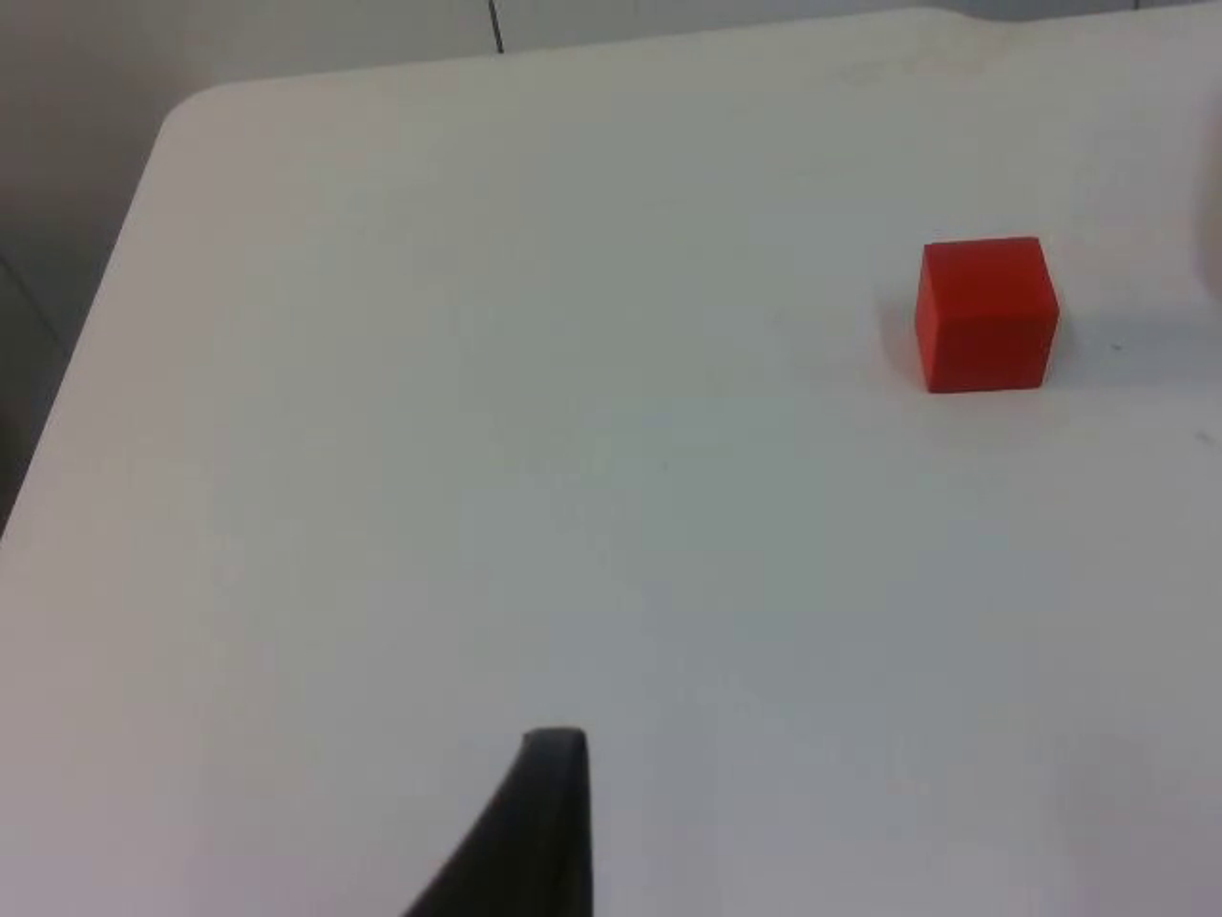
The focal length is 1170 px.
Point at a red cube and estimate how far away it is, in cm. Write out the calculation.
Location: (986, 304)
Edges: (982, 242), (991, 388)
Span in the image = √((991 − 982)² + (388 − 242)²) = 146 px
Actual span ≈ 6.5 cm
Depth = focal length × actual span / span in the image = 1170 × 6.5 / 146 = 52.1 cm
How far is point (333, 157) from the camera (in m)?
0.703
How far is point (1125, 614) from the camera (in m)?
0.450
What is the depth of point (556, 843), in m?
0.092
